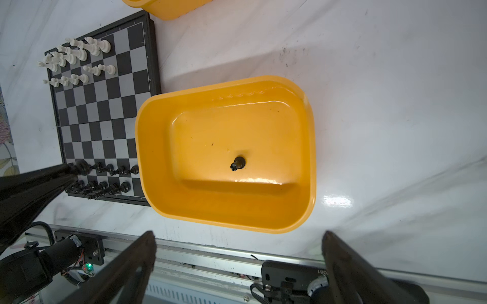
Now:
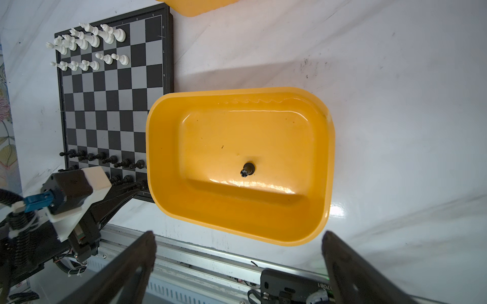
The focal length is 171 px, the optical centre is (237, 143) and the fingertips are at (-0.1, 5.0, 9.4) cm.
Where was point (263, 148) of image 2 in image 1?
[251, 141]
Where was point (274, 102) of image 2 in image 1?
[257, 93]
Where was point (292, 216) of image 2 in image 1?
[284, 204]
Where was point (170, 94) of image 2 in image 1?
[155, 96]
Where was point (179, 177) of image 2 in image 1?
[173, 179]
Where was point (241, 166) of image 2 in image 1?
[232, 161]
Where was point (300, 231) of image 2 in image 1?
[292, 217]
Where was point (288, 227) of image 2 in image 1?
[282, 215]
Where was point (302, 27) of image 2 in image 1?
[277, 18]
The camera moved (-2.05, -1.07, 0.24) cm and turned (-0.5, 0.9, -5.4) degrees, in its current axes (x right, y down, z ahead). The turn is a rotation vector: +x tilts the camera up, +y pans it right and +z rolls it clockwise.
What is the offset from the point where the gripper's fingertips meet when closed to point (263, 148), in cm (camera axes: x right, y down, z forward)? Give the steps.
Match in image 1: (251, 141)
Lens distortion: small
With the camera's turn undone = (251, 141) rotated by (0.5, -0.9, 5.4) degrees = (249, 141)
Parallax in x = 249 - 263 = -14 px
Pixels from centre = 249 - 237 = 12 px
Depth = (focal length · move right - pixels from centre · move ahead) / parallax = (171 · (-2.05) - 12 · 0.24) / (-14) = (-350.55 - 2.88) / (-14) = -353.43 / (-14) = 25.2 cm
Right of the camera = (x - centre x) · depth / focal length = (263 - 237) · 25.2 / 171 = 3.8 cm
Down from the camera = (y - centre y) · depth / focal length = (148 - 143) · 25.2 / 171 = 0.7 cm
Offset = (right, down, depth) - fingertips = (3.8, 0.7, 25.2) - (-0.1, 5.0, 9.4) = (3.9, -4.3, 15.8) cm
Would closing now pinch that exact spot? no
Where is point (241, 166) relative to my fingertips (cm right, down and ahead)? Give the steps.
Match in image 1: (232, 161)
Lens distortion: small
With the camera's turn undone = (232, 161) rotated by (0.5, -0.9, 5.4) degrees = (228, 159)
Parallax in x = 228 - 241 = -13 px
Pixels from centre = 228 - 237 = -9 px
Depth = (focal length · move right - pixels from centre · move ahead) / parallax = (171 · (-2.05) - (-9) · 0.24) / (-13) = (-350.55 - (-2.16)) / (-13) = -348.39 / (-13) = 26.8 cm
Right of the camera ≈ 0.7 cm
Down from the camera ≈ 3.4 cm
Offset = (right, down, depth) - fingertips = (0.7, 3.4, 26.8) - (-0.1, 5.0, 9.4) = (0.8, -1.6, 17.4) cm
Would closing now pinch that exact spot? no
